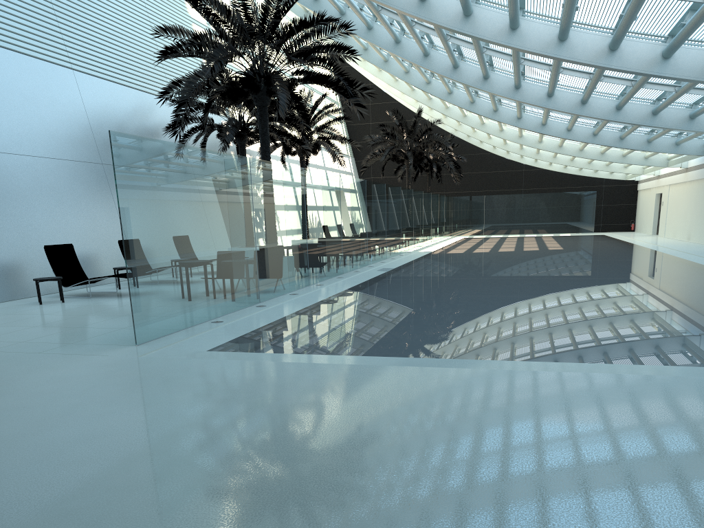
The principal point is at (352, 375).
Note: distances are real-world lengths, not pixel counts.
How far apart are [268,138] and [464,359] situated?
9.73m

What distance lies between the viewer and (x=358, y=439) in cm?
431

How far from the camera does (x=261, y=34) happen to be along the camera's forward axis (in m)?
12.3

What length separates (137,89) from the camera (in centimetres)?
1916

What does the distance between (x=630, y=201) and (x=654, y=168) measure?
9787 mm

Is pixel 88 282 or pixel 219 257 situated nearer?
pixel 219 257

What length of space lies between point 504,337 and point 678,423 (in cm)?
354

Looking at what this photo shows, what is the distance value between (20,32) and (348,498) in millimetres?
16770

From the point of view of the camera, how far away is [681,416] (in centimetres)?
456

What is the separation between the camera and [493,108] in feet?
75.9

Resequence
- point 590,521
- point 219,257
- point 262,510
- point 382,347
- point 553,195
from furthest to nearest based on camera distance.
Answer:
point 553,195 > point 219,257 > point 382,347 > point 262,510 > point 590,521

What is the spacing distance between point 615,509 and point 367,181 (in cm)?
1720

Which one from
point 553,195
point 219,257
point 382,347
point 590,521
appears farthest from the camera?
point 553,195

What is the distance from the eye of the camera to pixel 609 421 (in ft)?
14.8

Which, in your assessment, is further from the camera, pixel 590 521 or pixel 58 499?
pixel 58 499

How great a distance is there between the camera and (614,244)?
27299 mm

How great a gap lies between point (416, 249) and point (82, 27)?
15.3 meters

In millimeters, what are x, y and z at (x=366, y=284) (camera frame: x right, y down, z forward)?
(342, -2216, 14555)

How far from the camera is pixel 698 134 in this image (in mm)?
18966

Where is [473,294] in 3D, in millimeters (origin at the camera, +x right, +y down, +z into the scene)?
(2448, -1633, 12092)

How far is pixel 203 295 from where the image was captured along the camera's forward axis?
9.45m

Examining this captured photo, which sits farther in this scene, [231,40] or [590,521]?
[231,40]

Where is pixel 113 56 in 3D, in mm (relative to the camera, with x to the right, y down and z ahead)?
(-7255, -9731, 18255)
